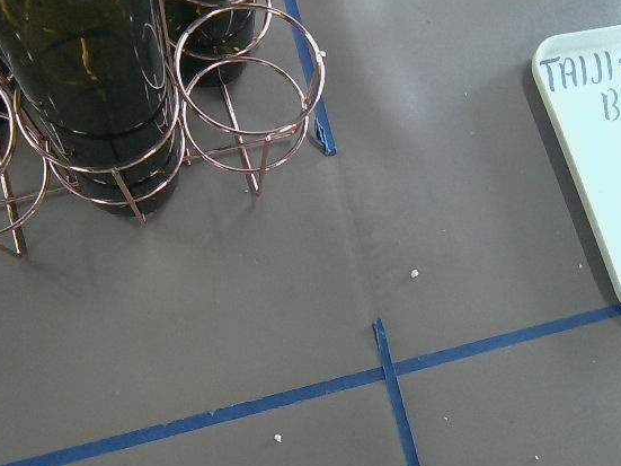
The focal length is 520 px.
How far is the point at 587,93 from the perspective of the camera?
1.616ft

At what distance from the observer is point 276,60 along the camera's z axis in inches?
17.46

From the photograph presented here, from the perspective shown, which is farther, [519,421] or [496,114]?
[496,114]

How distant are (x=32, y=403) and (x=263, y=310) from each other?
0.17 m

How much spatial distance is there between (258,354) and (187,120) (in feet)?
0.63

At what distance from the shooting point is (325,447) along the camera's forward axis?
0.37m

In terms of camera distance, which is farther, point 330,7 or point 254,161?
point 330,7

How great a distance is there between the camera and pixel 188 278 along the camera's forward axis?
384 mm

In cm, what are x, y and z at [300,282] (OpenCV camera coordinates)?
(-0.8, 3.8, 39.9)

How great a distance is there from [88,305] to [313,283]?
0.16 meters

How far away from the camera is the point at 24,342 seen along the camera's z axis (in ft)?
1.15

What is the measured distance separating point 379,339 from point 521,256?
0.14 meters

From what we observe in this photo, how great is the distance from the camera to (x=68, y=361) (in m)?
0.35

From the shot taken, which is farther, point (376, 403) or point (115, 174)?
point (376, 403)

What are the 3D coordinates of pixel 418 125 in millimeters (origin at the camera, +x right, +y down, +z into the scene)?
(92, -91, 453)

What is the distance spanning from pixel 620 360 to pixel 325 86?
1.086ft

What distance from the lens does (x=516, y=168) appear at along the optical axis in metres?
0.46

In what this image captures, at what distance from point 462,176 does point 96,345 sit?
0.32m

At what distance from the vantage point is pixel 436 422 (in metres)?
0.39

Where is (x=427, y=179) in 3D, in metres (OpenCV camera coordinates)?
(0.097, -0.044, 0.441)

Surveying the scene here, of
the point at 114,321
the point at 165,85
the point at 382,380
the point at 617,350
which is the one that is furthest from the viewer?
the point at 617,350

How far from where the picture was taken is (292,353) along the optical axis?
1.260 feet

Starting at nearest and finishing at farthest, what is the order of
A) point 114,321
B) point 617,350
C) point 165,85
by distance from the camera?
point 165,85
point 114,321
point 617,350
